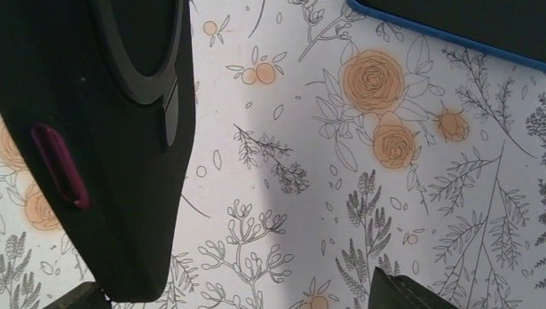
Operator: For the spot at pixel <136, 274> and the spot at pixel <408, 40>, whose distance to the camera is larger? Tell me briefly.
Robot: Farther: the spot at pixel <408, 40>
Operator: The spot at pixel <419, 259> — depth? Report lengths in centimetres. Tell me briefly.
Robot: About 23.1 cm from the camera.
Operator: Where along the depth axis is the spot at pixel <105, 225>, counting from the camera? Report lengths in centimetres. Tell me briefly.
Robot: About 6.9 cm from the camera.
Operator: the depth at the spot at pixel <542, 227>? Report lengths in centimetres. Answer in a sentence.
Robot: The depth is 24.5 cm.
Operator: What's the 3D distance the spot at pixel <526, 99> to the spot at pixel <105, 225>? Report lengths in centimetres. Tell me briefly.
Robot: Approximately 26.7 cm.
